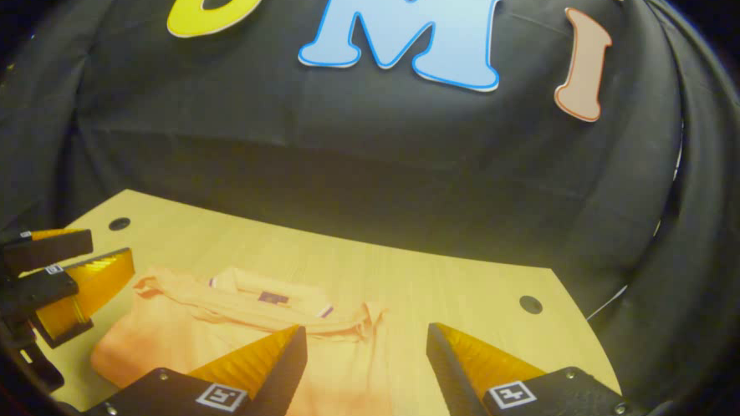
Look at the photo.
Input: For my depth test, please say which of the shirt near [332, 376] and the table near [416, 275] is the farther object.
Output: The table.
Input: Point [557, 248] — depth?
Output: 21.0 in.
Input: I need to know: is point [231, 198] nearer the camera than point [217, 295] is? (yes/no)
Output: No.
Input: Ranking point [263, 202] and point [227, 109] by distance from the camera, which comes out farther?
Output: Point [263, 202].
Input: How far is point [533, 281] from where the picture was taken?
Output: 19.4 in.
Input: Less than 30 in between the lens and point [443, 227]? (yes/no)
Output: Yes.
